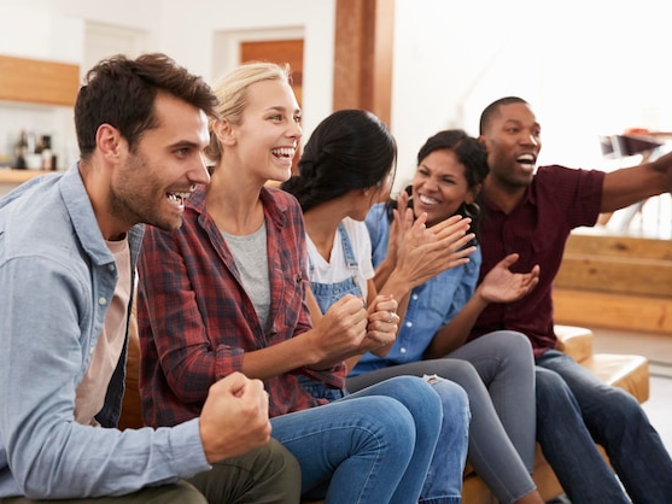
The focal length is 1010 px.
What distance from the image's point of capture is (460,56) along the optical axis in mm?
8009

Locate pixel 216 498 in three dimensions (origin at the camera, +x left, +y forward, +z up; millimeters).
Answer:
(218, 1851, -450)

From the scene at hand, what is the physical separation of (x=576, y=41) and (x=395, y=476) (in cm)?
886

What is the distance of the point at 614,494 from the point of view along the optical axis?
2718mm

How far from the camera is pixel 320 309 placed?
2.57m

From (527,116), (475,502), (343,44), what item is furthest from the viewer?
(343,44)

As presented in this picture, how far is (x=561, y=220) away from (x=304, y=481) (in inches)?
58.8

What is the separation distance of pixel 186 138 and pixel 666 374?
4.41 metres

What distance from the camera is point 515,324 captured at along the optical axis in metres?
3.13

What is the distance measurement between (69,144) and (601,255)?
13.7 feet

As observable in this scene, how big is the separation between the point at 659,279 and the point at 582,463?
472 centimetres

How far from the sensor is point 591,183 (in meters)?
3.19

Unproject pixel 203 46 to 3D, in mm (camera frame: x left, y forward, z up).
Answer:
(1091, 8343, 1691)

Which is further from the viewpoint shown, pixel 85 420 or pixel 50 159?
pixel 50 159

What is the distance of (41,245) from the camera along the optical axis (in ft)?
5.05

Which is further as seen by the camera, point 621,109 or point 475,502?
point 621,109

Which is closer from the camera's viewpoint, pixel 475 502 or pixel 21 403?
pixel 21 403

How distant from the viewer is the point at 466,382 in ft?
8.49

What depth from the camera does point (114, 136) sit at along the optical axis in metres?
1.66

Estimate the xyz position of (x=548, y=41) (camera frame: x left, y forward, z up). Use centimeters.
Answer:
(-210, 1003, 208)

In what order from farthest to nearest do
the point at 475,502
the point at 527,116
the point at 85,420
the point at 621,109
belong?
the point at 621,109 → the point at 527,116 → the point at 475,502 → the point at 85,420

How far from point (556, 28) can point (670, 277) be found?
12.7ft

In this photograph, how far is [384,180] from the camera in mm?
2620
